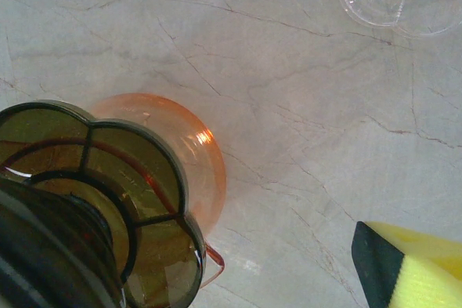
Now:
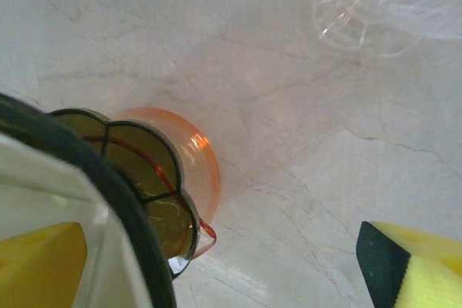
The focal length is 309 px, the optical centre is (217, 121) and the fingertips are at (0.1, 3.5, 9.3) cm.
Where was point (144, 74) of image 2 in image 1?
[136, 53]
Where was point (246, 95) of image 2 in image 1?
[256, 78]
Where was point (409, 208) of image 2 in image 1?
[441, 211]
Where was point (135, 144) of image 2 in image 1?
[125, 150]
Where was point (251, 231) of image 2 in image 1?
[259, 234]
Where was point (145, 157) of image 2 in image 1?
[136, 166]
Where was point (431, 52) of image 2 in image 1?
out of view
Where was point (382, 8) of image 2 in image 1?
out of view
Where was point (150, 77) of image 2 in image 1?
[144, 57]
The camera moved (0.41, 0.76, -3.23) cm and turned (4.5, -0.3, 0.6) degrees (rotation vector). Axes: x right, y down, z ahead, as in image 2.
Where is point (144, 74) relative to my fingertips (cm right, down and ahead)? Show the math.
Same point in image 1: (136, 53)
Lens distortion: small
Corrected for the turn = (136, 53) rotated by (-4.5, 0.3, -0.6) degrees = (138, 79)
Parallax in x = 138 − 144 = -6 px, too small to triangulate
Estimated depth ≈ 22.6 cm
Right of the camera = (x − centre x) × depth / focal length = (144 − 217) × 22.6 / 309 = -5.3 cm
Down from the camera = (y − centre y) × depth / focal length = (74 − 121) × 22.6 / 309 = -3.4 cm
Offset = (right, down, depth) − fingertips = (-5.3, -3.4, 22.6) − (0.1, 3.5, 9.3) = (-5.4, -6.9, 13.3) cm
Is that point where the fingertips would close? no
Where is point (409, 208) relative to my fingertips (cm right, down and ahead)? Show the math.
Same point in image 1: (441, 211)
Lens distortion: small
Corrected for the turn = (441, 211) rotated by (-4.5, 0.3, -0.6) degrees = (451, 236)
Parallax in x = 451 − 409 = 42 px
Pixels from centre = 451 − 217 = 234 px
Depth = (focal length × move right − pixels from centre × move ahead) / parallax = (309 × 0.41 − 234 × (-3.23)) / 42 = (126.69 − (-755.82)) / 42 = 882.51 / 42 = 21.0 cm
Right of the camera ≈ 13.3 cm
Down from the camera ≈ 5.9 cm
Offset = (right, down, depth) − fingertips = (13.3, 5.9, 21.0) − (0.1, 3.5, 9.3) = (13.2, 2.4, 11.7) cm
Is that point where the fingertips would close? no
